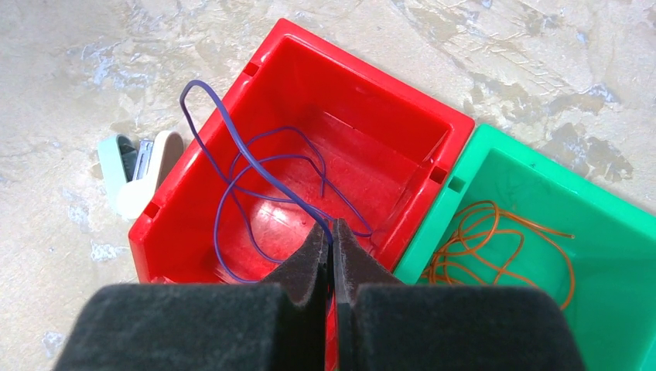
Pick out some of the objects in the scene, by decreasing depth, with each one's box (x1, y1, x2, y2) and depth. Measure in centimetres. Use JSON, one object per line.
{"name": "red plastic bin", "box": [128, 19, 474, 283], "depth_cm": 24.2}
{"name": "orange cord", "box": [422, 200, 576, 310], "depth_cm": 22.5}
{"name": "green plastic bin", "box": [395, 125, 656, 371], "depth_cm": 17.2}

